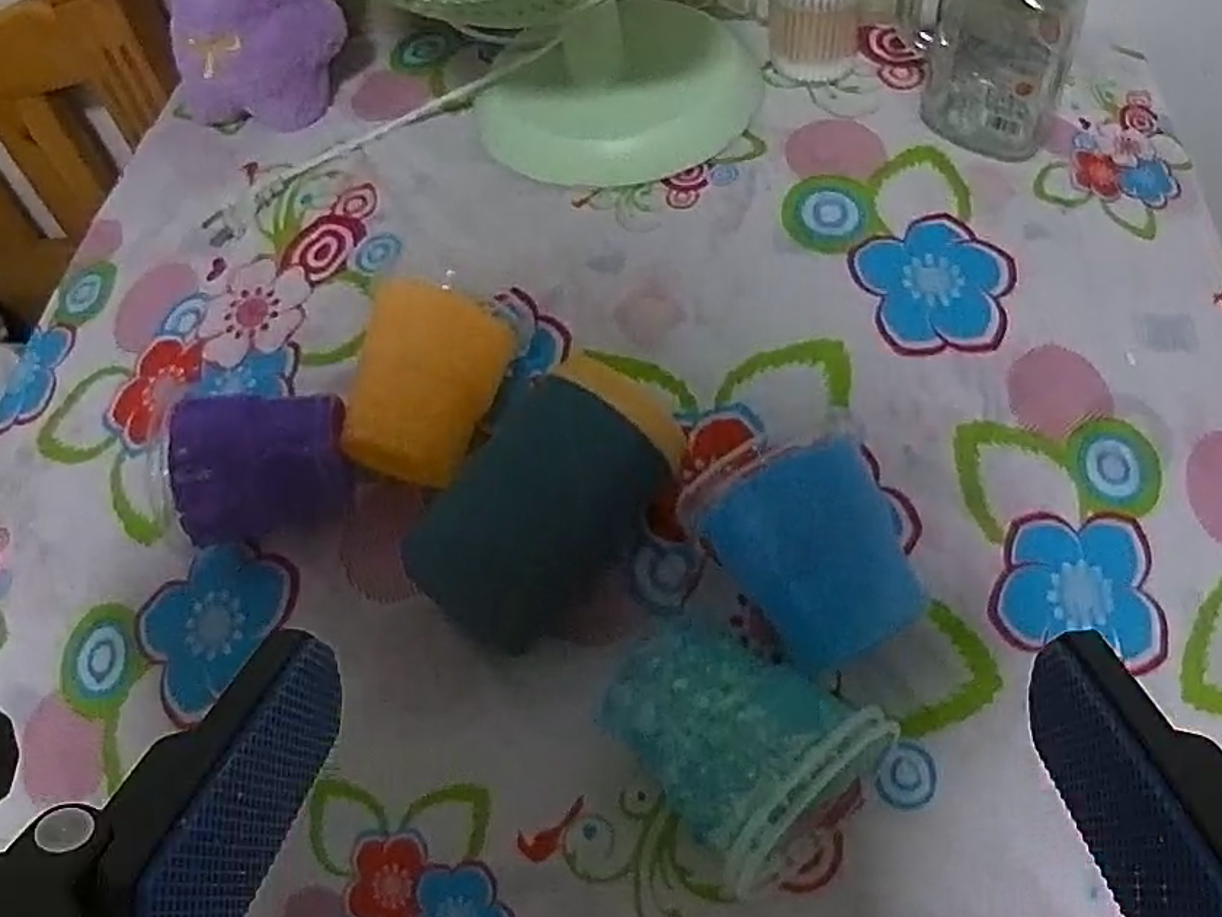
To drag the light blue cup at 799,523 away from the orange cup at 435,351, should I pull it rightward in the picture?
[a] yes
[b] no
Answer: a
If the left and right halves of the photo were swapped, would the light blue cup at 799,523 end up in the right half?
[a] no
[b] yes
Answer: a
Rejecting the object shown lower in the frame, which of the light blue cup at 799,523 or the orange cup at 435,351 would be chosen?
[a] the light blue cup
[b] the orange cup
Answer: b
